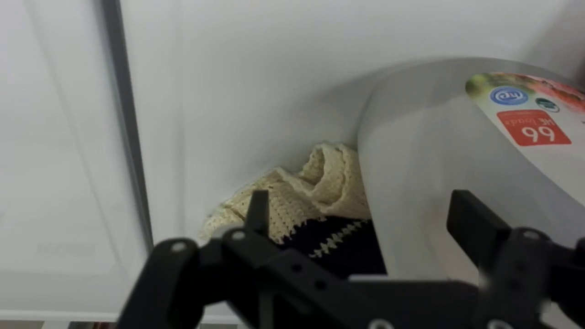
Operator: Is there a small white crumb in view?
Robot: No.
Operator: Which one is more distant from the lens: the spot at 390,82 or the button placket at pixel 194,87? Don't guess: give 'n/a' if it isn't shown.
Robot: n/a
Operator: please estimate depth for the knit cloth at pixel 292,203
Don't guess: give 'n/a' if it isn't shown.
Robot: Around 32cm.
